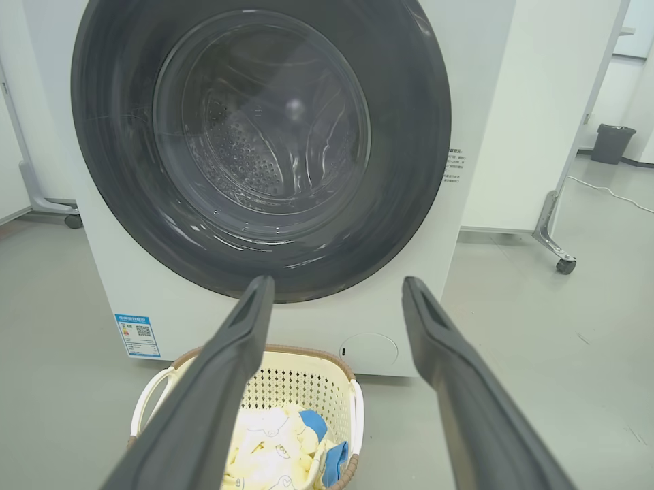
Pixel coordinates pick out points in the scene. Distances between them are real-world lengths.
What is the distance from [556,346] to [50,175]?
1627 millimetres

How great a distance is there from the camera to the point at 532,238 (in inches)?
51.01

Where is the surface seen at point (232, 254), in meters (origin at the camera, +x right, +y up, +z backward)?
(-0.141, -0.014, -0.503)

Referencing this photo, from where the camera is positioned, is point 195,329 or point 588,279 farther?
point 588,279

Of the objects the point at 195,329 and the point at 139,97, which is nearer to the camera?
the point at 139,97

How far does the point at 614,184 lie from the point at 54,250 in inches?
115.26

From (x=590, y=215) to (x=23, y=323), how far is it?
2.101 metres

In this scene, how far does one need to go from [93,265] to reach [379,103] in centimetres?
96.8

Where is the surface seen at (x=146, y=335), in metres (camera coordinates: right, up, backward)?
(-0.328, -0.166, -0.619)

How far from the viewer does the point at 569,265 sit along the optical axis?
105.6 cm

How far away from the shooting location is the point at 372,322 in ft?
1.905

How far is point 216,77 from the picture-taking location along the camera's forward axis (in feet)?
1.422

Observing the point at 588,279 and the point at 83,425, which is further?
the point at 588,279

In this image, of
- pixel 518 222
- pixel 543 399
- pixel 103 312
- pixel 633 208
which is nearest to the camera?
pixel 543 399

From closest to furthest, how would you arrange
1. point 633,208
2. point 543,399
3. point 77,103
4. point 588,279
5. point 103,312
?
point 77,103 → point 543,399 → point 103,312 → point 588,279 → point 633,208

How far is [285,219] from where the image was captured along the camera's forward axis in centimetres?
52.3

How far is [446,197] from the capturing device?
0.465 meters

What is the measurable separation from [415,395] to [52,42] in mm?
775

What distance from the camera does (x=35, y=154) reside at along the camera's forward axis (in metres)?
1.125

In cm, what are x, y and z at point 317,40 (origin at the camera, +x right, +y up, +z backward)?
(-1.2, 24.2, -38.9)

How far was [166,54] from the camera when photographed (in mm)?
401

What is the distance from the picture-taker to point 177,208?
490 mm

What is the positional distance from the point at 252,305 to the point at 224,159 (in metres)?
0.445
